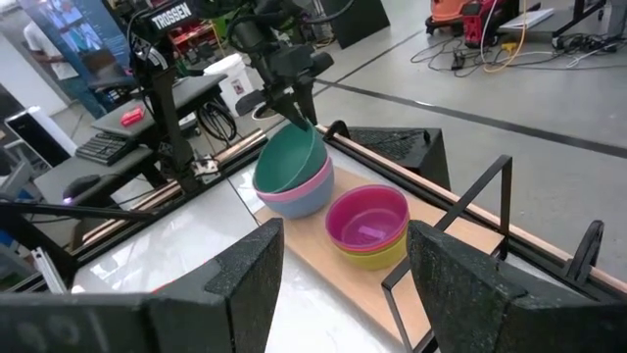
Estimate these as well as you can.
how far in front of the tool tip is the pink bowl near (284, 196), along the approach
Measure in centimetres. Round it.
Answer:
Measured along the approach axis, the fingertips are short of the pink bowl near (284, 196) by 38 centimetres.
Tell me which way, left or right, the TCP should go for the pink bowl near (284, 196).
Answer:
With respect to the fingers, the pink bowl near (284, 196) is located on the left.
